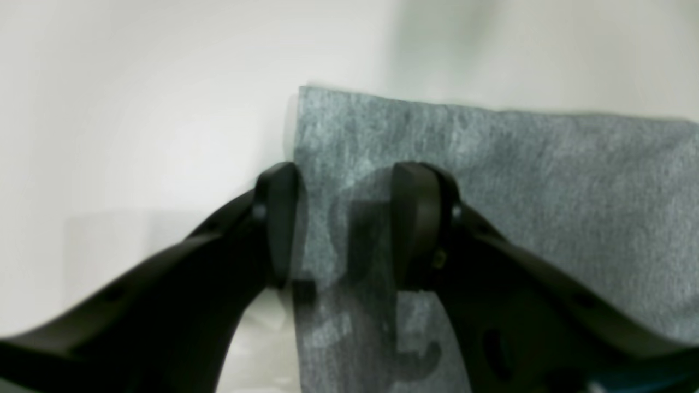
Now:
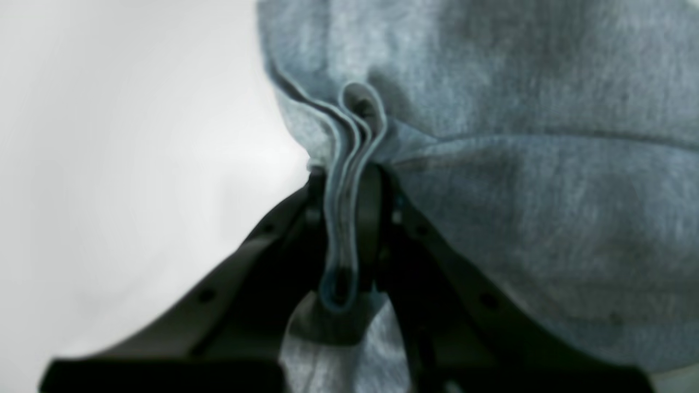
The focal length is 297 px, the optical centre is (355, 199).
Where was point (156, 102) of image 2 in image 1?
out of view
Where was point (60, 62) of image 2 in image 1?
out of view
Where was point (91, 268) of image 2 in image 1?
out of view
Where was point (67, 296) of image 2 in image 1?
out of view
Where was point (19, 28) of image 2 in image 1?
out of view
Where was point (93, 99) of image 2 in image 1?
out of view
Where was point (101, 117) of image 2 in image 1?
out of view
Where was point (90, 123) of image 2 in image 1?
out of view
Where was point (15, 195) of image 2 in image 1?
out of view
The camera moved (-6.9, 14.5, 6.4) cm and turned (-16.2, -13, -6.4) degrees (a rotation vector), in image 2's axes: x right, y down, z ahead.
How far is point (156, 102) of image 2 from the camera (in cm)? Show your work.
In image 1: out of view, so can't triangulate
Depth by eye ≈ 12.2 cm
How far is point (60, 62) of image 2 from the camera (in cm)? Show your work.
In image 1: out of view, so can't triangulate
Depth by eye ≈ 12.3 cm
